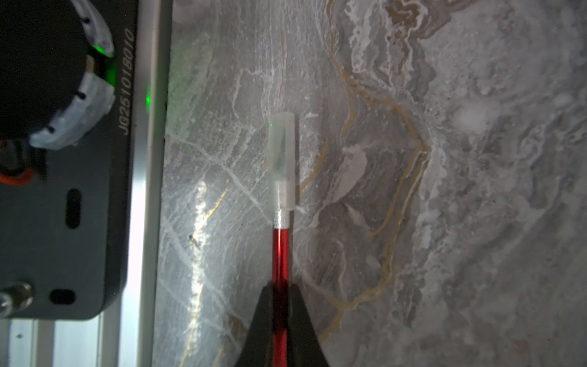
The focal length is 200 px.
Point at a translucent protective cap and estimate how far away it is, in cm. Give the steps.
Pixel: (282, 121)
Edge pixels: (281, 113), (281, 209)
Apparent span = 209 - 113 = 96 px
Real span: about 4.3 cm
Distance from the camera = focal length * real span / apparent span = 200 * 4.3 / 96 = 9.0 cm
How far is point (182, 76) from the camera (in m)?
0.10
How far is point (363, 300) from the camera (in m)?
0.10
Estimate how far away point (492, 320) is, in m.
0.10
